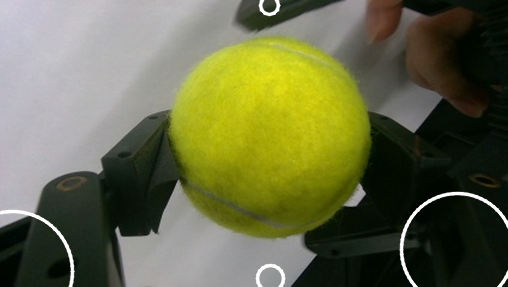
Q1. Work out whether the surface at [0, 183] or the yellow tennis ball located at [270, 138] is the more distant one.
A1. surface at [0, 183]

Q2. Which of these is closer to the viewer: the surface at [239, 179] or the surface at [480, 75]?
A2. surface at [239, 179]

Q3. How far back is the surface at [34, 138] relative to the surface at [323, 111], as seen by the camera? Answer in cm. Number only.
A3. 7.4

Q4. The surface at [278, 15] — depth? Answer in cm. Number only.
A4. 10.9

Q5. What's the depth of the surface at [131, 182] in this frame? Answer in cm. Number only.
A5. 7.0

